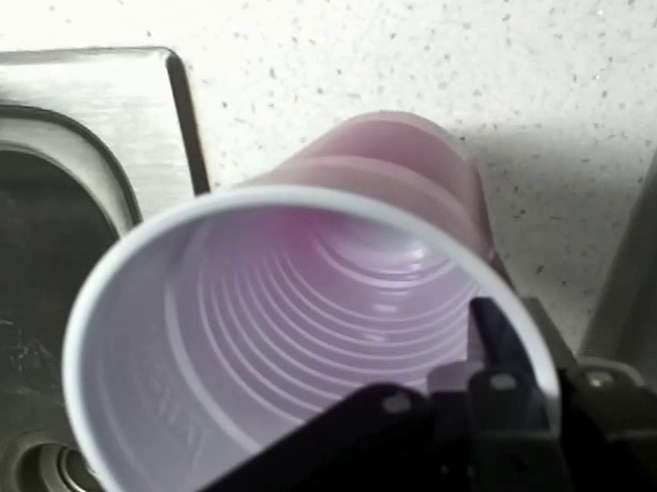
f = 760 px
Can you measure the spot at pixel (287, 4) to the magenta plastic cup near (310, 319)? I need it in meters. 0.130 m
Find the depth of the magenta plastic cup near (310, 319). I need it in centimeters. 21.6 cm
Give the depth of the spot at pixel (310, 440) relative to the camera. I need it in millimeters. 111 mm
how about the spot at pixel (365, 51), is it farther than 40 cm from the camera no
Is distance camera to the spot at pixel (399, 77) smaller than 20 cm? no
